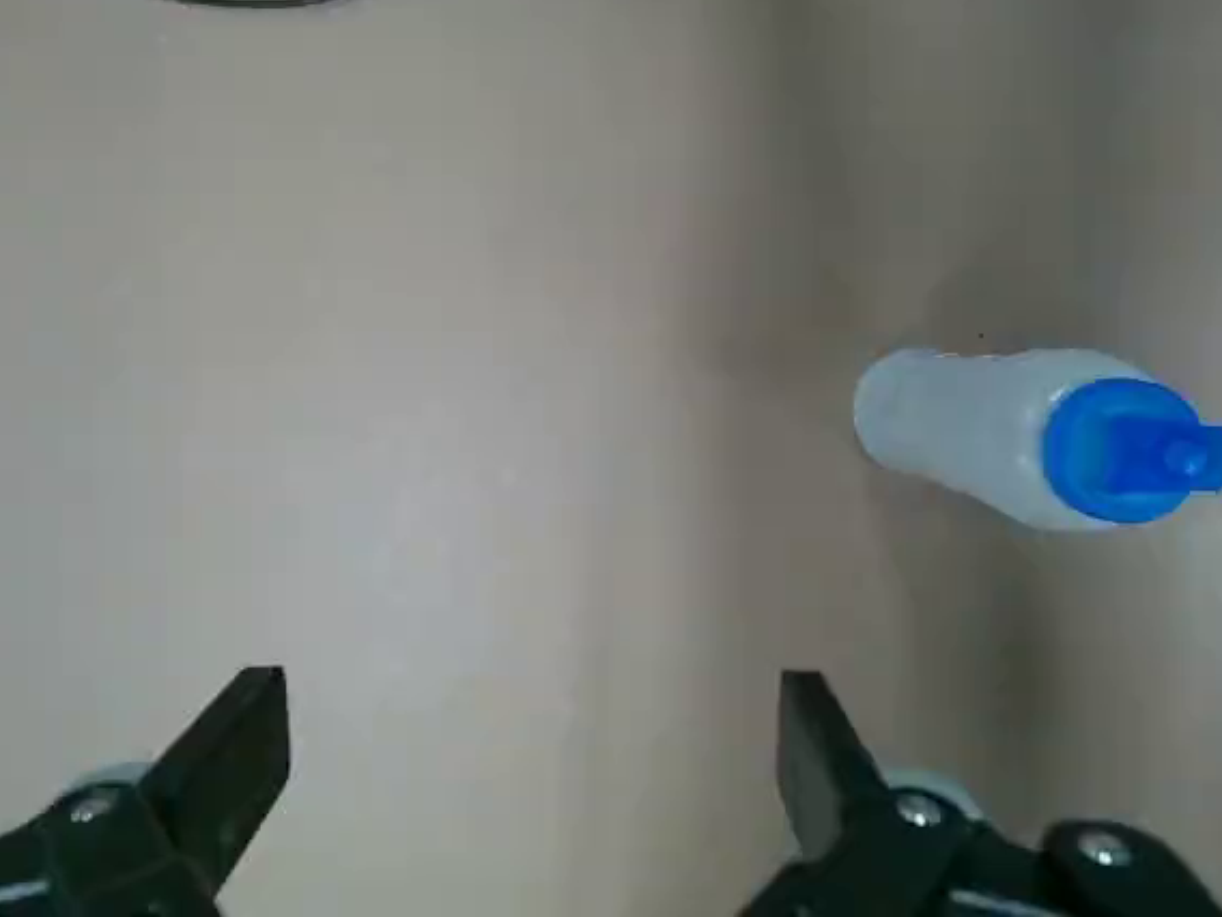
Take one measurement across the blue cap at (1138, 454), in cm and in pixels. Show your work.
Physical size ≈ 5.9 cm
Edges: (1138, 382), (1138, 522)
Size in the image = 522 - 382 = 140 px
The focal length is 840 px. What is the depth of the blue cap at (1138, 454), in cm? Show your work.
Distance = focal length × physical size / size in the image = 840 × 5.9 / 140 = 35.4 cm
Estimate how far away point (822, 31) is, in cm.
57.7
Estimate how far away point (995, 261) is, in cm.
58.6
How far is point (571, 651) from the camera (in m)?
0.605
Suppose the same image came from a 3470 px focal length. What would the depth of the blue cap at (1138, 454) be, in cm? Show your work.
Distance = focal length × physical size / size in the image = 3470 × 5.9 / 140 = 146.2 cm
